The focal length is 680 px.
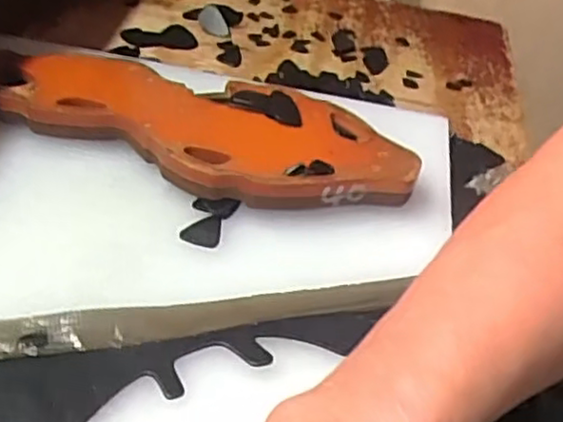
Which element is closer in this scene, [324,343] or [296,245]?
[324,343]

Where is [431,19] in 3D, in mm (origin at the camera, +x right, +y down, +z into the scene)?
(154, -197, 713)

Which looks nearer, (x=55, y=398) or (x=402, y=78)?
(x=55, y=398)

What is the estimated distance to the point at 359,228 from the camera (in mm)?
432

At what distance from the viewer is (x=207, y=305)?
0.372 metres

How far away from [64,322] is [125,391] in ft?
0.169

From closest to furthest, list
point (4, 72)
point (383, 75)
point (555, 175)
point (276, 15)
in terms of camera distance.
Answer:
point (555, 175), point (4, 72), point (383, 75), point (276, 15)

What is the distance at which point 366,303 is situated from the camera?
15.15 inches

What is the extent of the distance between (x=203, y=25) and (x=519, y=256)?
0.442 meters

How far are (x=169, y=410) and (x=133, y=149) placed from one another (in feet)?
0.639

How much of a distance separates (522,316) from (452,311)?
2.7 cm

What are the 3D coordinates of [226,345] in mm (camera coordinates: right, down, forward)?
(-28, 69, 348)

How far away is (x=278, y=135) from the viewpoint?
449mm

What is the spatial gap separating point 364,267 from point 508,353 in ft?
0.496

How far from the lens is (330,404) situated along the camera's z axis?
0.252 meters

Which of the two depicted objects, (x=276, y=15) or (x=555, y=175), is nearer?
(x=555, y=175)

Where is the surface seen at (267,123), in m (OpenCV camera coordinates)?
(-0.009, -0.059, 0.457)

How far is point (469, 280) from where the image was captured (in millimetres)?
284

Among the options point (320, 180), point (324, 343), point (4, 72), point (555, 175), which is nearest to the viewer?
point (555, 175)

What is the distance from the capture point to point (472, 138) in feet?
1.889

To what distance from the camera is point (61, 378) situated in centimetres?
32.4

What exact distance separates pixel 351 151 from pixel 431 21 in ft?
1.045

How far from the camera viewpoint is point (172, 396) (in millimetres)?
325
